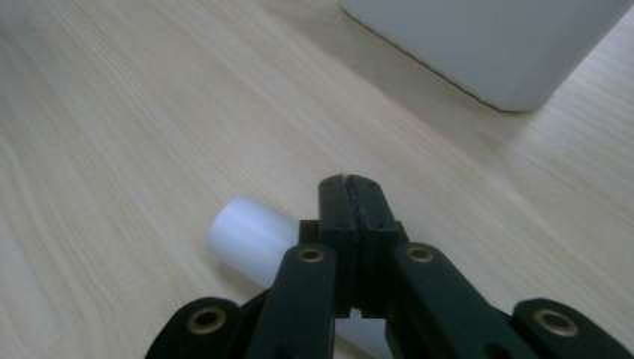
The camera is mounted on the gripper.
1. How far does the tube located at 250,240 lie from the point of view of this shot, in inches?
4.5in
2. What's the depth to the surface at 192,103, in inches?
6.8in
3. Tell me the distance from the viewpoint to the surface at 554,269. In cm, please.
13.5cm
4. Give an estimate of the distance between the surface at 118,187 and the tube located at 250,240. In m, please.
0.076m
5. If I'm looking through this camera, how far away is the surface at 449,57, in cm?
17.5cm
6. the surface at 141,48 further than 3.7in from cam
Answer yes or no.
Yes
